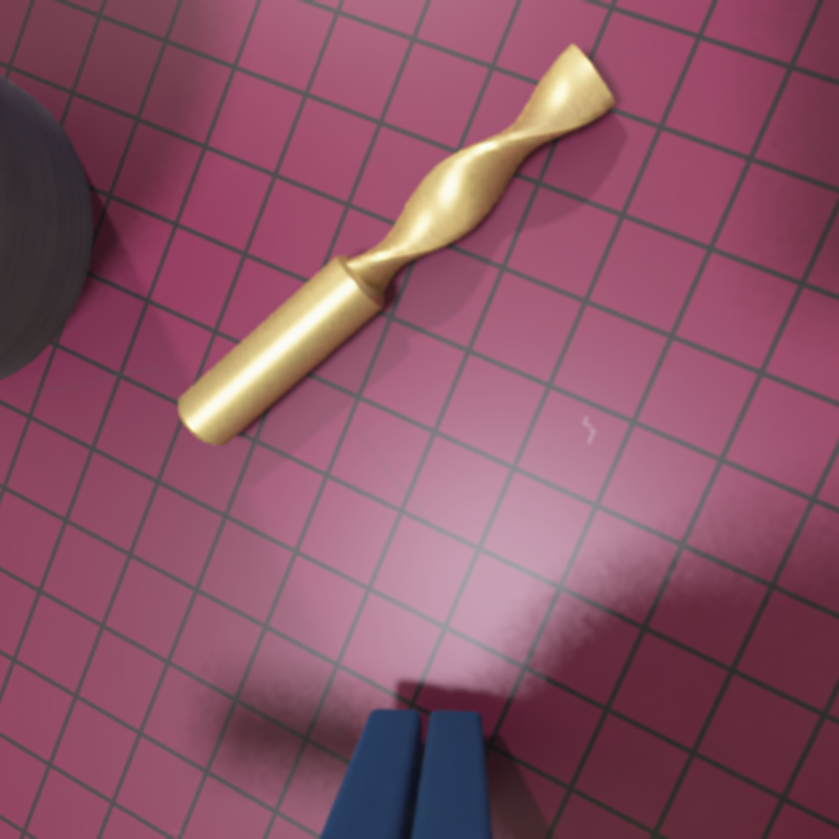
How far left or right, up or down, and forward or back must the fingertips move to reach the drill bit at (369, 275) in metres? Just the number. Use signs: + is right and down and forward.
(-0.008, -0.068, 0.015)
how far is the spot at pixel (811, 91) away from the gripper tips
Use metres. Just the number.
0.107
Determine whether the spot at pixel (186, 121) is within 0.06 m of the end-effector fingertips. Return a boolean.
false
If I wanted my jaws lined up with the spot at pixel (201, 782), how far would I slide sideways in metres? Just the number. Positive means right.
-0.037
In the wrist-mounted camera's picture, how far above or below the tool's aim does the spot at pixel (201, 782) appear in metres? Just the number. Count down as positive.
0.012
